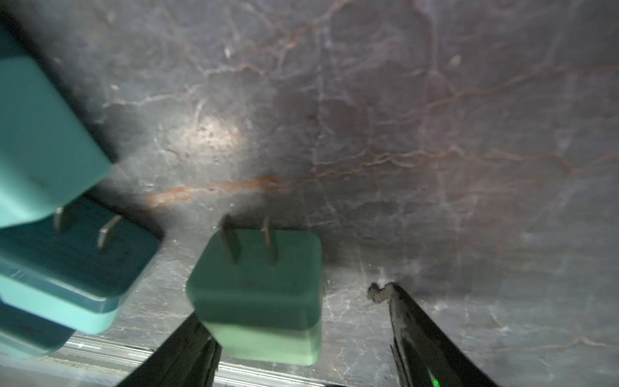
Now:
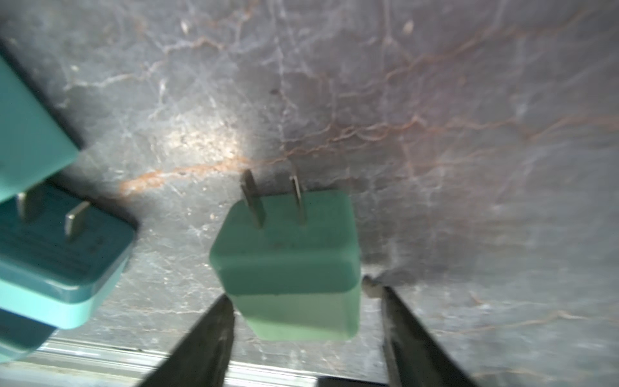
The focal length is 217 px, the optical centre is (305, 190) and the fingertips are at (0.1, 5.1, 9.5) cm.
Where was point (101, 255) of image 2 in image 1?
[128, 266]
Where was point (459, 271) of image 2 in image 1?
[482, 294]
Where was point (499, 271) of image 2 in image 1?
[523, 296]
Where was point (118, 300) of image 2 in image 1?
[136, 303]
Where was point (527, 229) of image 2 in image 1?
[557, 258]
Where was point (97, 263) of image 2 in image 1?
[125, 275]
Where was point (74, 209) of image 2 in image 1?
[107, 224]
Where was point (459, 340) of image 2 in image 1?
[475, 359]
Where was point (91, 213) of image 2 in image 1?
[120, 224]
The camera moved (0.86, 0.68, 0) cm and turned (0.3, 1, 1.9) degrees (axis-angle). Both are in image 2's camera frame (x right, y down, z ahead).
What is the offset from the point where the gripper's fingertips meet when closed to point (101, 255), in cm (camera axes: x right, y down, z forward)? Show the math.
Match in image 1: (128, 266)
Lens distortion: small
Without the rotation = (128, 266) rotated by (-0.3, -1, -1.9) degrees = (124, 274)
Parallax in x = 124 - 101 = 23 px
Pixels from centre = 124 - 305 = -181 px
Depth = (focal length * move right - pixels from centre * move ahead) / parallax = (217 * 0.86 - (-181) * 0) / 23 = (186.62 - 0) / 23 = 186.62 / 23 = 8.1 cm
Right of the camera = (x - centre x) * depth / focal length = (101 - 305) * 8.1 / 217 = -7.6 cm
Down from the camera = (y - centre y) * depth / focal length = (255 - 190) * 8.1 / 217 = 2.4 cm
From the fingertips = (right, down, depth) - fingertips = (-7.6, 2.4, 8.1) - (0.1, 5.1, 9.5) = (-7.7, -2.7, -1.4) cm
Between the fingers? no
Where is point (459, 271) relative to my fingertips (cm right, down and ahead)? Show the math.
Match in image 1: (482, 294)
Lens distortion: small
Without the rotation = (482, 294) rotated by (-0.3, -1, -1.9) degrees = (480, 288)
Parallax in x = 480 - 459 = 21 px
Pixels from centre = 480 - 305 = 175 px
Depth = (focal length * move right - pixels from centre * move ahead) / parallax = (217 * 0.86 - 175 * 0) / 21 = (186.62 - 0) / 21 = 186.62 / 21 = 8.9 cm
Right of the camera ≈ 6.3 cm
Down from the camera ≈ 3.1 cm
From the fingertips = (right, down, depth) - fingertips = (6.3, 3.1, 8.9) - (0.1, 5.1, 9.5) = (6.2, -2.0, -0.6) cm
Between the fingers? no
